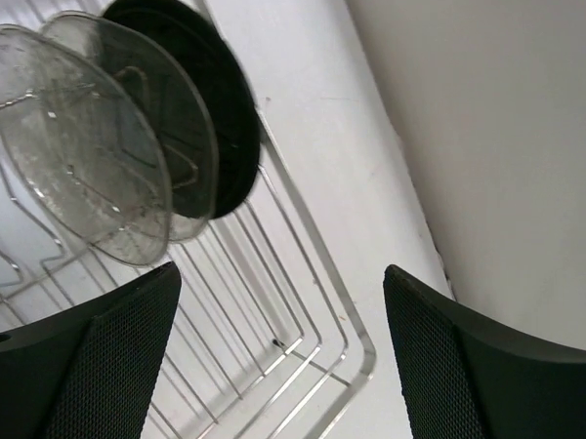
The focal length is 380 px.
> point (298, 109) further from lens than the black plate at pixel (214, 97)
Yes.
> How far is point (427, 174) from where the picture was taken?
Approx. 54.1 cm.
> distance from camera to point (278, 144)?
Approx. 41.0 cm.
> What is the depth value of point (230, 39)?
Approx. 37.6 cm.
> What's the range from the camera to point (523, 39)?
Approx. 36.7 cm.
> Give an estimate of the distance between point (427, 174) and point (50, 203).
Approx. 45.4 cm.
